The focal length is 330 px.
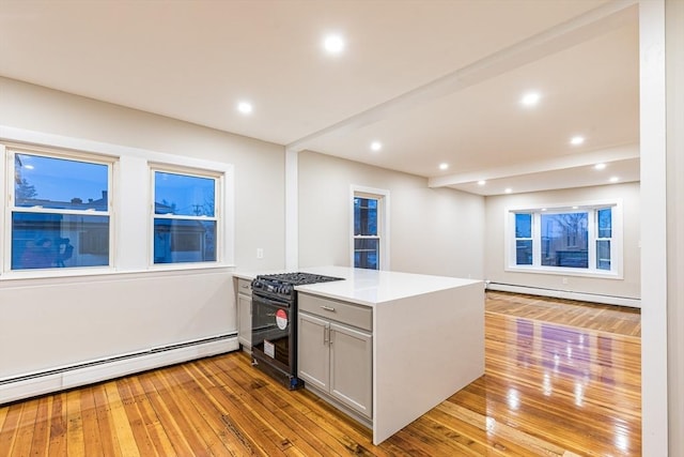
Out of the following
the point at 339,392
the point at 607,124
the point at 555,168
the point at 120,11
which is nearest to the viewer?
the point at 120,11

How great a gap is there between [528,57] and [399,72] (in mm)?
880

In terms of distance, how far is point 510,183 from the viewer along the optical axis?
6.39 m

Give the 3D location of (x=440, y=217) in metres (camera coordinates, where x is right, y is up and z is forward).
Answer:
(2.08, 0.22, 6.89)

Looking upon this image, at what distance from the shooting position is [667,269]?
60.6 inches

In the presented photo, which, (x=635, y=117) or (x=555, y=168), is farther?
(x=555, y=168)

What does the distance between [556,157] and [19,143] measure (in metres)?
6.33

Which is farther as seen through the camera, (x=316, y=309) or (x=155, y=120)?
(x=155, y=120)

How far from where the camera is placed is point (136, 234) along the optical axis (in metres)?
3.22

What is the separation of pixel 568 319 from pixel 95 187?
6.73 m

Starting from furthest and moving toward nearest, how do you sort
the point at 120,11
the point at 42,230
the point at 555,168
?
1. the point at 555,168
2. the point at 42,230
3. the point at 120,11

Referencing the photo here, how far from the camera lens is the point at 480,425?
7.63 ft

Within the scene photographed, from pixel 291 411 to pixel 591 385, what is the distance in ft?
8.77

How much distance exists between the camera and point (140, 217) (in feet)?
10.7

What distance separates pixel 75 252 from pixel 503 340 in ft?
16.0

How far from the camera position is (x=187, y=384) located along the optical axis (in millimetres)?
2984

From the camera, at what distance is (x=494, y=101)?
9.88 ft

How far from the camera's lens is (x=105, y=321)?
3.04m

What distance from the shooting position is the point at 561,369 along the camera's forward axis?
332 centimetres

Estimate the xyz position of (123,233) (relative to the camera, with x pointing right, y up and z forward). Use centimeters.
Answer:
(-210, -5, 315)

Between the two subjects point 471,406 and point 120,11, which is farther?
point 471,406

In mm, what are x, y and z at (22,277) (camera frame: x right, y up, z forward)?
(-2623, -404, 2691)

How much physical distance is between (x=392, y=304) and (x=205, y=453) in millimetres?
1496
